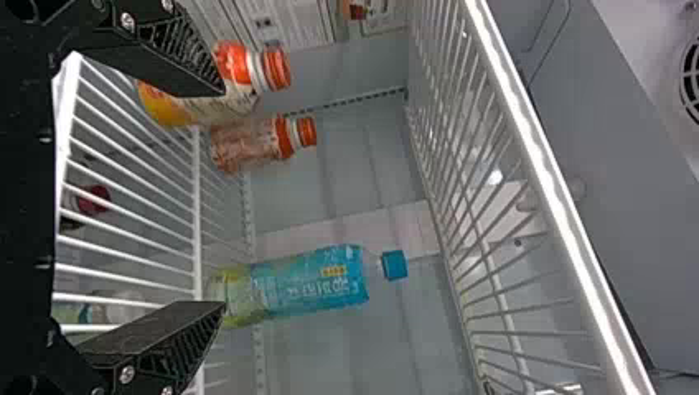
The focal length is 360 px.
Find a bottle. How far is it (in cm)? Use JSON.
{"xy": [307, 283], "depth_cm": 35.3}
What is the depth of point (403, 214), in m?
0.539
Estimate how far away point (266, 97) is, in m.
0.551
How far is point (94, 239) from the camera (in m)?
0.575
